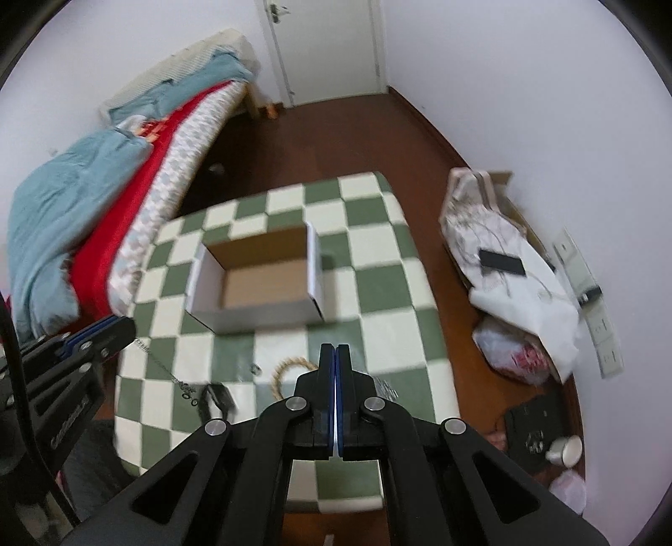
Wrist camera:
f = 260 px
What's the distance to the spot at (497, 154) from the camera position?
30.5 inches
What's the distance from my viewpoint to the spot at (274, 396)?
12.0 inches
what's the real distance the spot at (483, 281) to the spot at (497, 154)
22.7 inches
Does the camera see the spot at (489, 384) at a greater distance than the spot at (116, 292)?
yes
